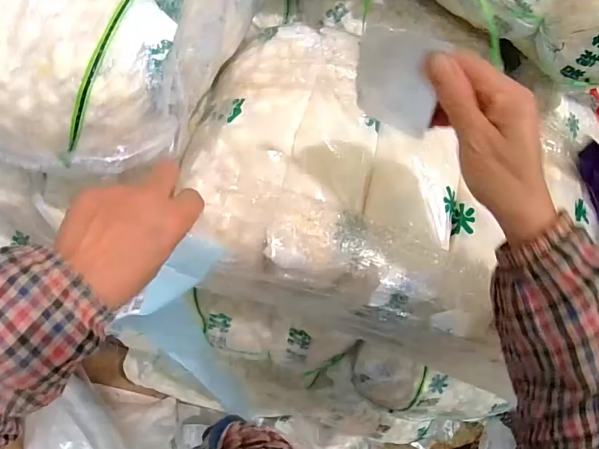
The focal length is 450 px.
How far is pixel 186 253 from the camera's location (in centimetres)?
33.4

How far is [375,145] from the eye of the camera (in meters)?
0.383

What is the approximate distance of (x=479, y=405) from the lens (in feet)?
1.748

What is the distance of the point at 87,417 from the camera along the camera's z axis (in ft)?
3.243

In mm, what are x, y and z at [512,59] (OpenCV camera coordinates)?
(306, -241, 553)

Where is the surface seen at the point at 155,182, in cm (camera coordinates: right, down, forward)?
(-8.9, -2.8, 26.9)

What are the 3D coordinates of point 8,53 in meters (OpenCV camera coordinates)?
(-0.171, -0.113, 0.216)

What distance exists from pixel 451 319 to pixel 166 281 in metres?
0.239

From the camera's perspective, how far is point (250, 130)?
36.8 cm

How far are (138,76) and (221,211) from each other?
0.134 m

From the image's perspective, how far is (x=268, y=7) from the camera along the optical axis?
1.676ft

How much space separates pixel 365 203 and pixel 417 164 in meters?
0.061

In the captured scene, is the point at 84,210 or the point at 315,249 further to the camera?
the point at 315,249

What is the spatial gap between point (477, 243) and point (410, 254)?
0.212 feet

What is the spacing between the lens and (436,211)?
1.209 feet

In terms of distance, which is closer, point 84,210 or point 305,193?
point 84,210

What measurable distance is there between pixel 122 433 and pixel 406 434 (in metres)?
0.707

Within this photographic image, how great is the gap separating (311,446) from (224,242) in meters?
0.911

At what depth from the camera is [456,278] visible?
354 millimetres

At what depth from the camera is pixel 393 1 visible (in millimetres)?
500
